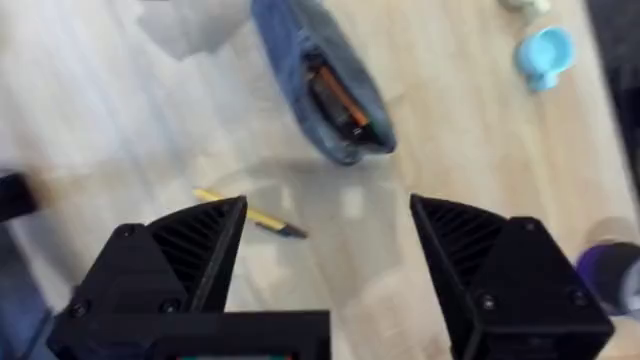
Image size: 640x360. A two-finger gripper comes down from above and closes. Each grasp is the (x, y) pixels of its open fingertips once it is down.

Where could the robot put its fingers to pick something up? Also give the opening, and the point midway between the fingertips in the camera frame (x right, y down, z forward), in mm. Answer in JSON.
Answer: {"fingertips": [[530, 26], [545, 94]], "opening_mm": 88, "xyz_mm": [273, -146, 467]}

